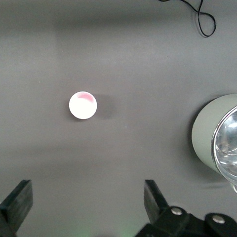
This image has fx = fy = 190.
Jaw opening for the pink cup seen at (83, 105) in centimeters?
8.5 cm
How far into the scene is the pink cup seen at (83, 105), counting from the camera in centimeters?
59.3 cm
